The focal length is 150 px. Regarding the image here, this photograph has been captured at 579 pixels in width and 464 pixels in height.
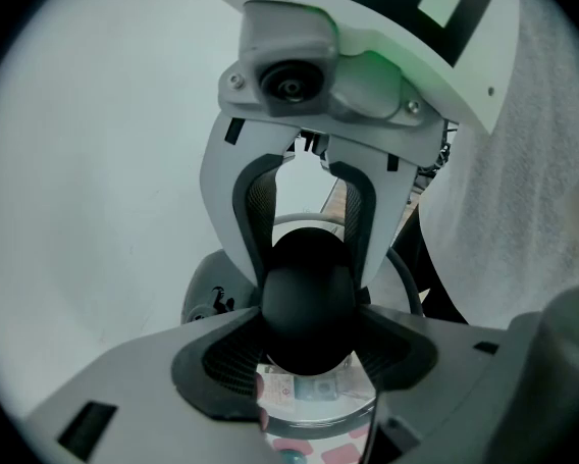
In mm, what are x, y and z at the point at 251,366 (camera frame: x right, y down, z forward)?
(-21, 68, 63)

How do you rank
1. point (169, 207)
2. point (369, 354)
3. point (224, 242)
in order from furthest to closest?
point (169, 207) → point (224, 242) → point (369, 354)

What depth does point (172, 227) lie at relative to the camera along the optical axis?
0.35m

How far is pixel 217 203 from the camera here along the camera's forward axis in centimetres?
9.4

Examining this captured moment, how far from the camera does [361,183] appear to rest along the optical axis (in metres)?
0.08

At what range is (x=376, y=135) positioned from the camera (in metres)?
0.06

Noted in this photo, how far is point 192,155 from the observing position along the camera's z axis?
333 mm

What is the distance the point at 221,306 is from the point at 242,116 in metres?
0.14

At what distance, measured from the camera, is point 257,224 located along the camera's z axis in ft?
0.35

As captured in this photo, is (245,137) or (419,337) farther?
(245,137)

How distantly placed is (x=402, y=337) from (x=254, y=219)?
0.10 m

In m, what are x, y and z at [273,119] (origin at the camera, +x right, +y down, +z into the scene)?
(-0.009, -0.054, 0.065)

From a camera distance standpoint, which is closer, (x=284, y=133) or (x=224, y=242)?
(x=284, y=133)

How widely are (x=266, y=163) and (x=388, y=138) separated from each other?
6.5cm

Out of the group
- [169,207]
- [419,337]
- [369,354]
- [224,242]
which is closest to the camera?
[419,337]

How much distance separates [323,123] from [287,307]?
96 mm

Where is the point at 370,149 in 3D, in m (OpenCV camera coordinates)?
(0.041, -0.043, 0.067)

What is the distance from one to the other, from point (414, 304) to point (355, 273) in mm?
77

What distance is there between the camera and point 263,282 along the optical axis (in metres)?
0.12

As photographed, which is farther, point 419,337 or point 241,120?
point 241,120

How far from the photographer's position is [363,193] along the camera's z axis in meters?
0.09

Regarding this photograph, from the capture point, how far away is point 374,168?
0.236 feet

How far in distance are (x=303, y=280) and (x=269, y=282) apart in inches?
0.80
